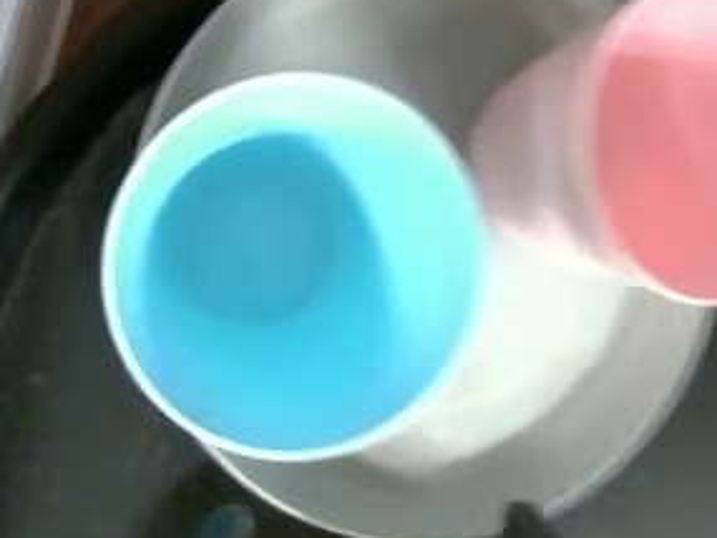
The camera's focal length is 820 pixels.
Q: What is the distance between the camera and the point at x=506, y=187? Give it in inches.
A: The depth is 9 in.
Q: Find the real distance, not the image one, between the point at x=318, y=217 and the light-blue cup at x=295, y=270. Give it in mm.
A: approx 16 mm
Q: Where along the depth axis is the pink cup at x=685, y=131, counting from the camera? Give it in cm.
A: 20 cm from the camera.
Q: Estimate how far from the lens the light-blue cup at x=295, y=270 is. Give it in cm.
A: The depth is 22 cm.
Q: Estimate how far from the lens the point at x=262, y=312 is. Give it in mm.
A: It's roughly 220 mm from the lens.
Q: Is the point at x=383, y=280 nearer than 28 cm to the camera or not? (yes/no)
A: yes
